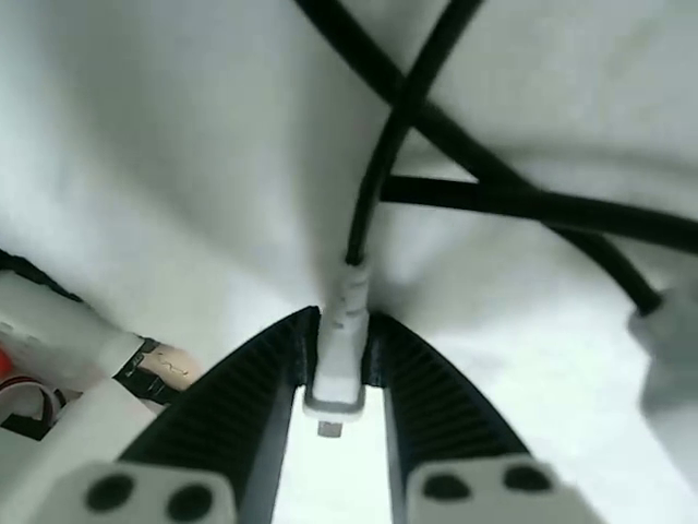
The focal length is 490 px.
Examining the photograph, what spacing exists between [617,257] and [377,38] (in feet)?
0.181

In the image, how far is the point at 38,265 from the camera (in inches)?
6.08

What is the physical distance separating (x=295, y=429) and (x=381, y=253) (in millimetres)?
90

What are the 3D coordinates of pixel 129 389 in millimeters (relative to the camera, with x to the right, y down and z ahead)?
(-87, 48, 187)

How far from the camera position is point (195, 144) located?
0.103 meters

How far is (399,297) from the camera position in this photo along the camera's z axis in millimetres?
113

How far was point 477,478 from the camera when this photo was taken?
0.243 ft

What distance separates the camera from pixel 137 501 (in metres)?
0.068

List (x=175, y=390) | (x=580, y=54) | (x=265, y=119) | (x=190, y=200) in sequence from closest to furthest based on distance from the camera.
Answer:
(x=580, y=54) < (x=265, y=119) < (x=190, y=200) < (x=175, y=390)

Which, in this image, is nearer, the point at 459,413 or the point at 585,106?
the point at 585,106

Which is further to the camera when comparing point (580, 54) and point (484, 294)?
point (484, 294)

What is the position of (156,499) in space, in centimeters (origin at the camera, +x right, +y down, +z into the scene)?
(-2.8, 3.3, 6.8)

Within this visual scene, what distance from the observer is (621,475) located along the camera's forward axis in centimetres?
12.3

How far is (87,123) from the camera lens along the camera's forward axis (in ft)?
0.361

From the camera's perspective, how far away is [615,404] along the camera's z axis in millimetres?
108

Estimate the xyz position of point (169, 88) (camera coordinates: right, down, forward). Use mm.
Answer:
(-37, -34, 96)

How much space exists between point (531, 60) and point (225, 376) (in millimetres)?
81

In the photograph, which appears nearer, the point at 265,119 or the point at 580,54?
the point at 580,54

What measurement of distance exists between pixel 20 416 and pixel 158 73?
0.138m

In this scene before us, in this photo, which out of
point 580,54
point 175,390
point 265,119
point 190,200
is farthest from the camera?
point 175,390

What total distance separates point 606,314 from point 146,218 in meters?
0.107

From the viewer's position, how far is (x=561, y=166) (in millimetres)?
79

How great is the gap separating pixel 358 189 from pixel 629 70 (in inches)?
1.91
